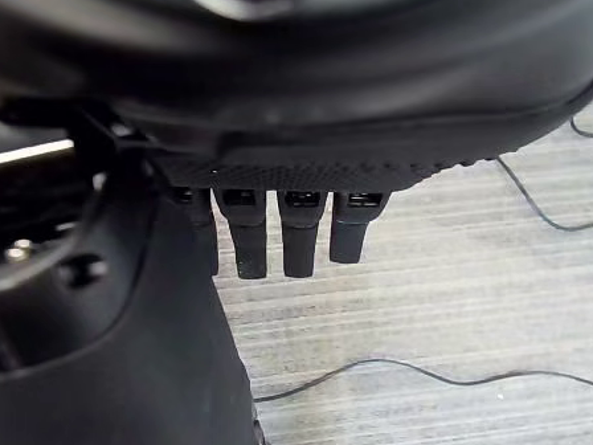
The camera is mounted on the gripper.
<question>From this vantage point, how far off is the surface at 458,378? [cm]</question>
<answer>65.0 cm</answer>
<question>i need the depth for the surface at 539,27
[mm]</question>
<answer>55 mm</answer>
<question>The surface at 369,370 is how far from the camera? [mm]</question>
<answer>646 mm</answer>
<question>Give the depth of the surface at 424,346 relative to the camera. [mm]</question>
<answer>656 mm</answer>
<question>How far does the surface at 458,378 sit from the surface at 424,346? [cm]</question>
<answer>7.5 cm</answer>
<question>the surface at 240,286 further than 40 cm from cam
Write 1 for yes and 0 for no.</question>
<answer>1</answer>
